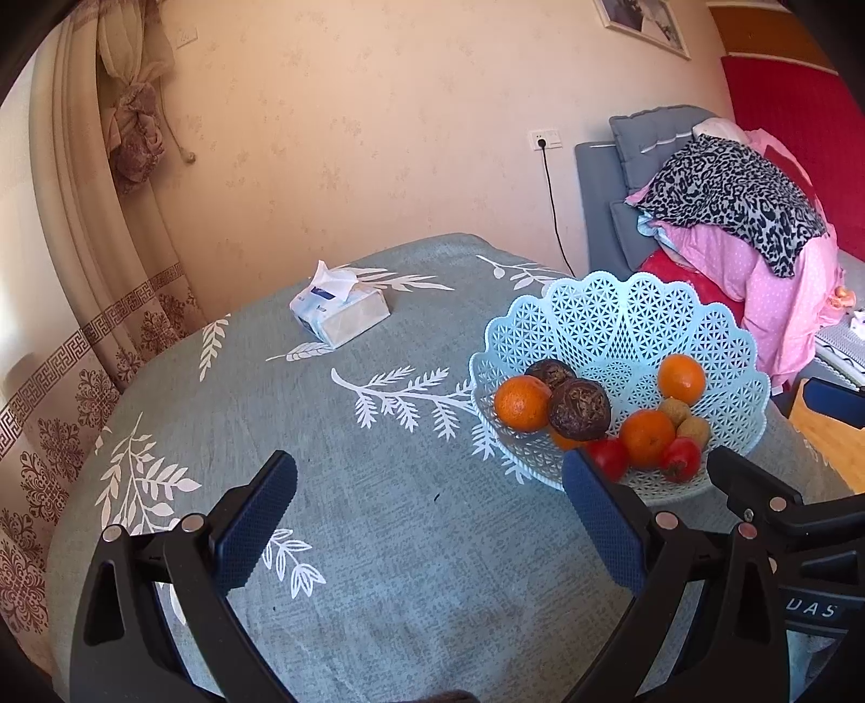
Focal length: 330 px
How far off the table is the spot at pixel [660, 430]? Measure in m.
Its height is 0.037 m.

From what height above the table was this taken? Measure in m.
It's 0.197 m up.

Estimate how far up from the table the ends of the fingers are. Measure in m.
I'd estimate 0.095 m.

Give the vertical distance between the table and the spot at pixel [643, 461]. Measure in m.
Its height is 0.023 m.

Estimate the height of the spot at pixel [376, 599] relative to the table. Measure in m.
Its height is 0.000 m.

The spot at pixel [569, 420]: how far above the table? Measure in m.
It's 0.052 m up.

